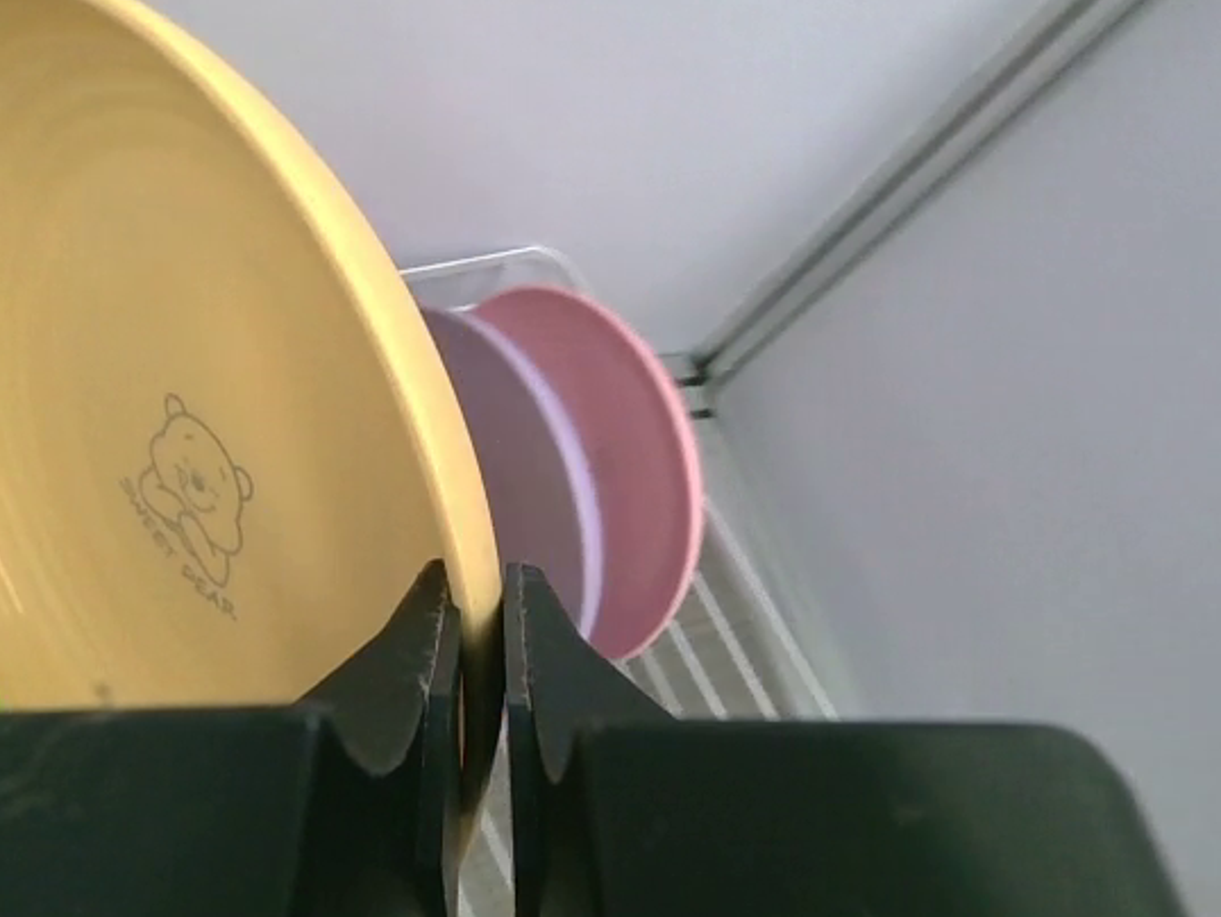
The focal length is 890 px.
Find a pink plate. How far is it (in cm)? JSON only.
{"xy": [613, 384], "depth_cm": 43.0}
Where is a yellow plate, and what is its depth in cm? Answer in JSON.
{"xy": [184, 455], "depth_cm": 19.0}
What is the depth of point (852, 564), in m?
0.653
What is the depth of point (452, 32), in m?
0.363
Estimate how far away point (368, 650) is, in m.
0.102
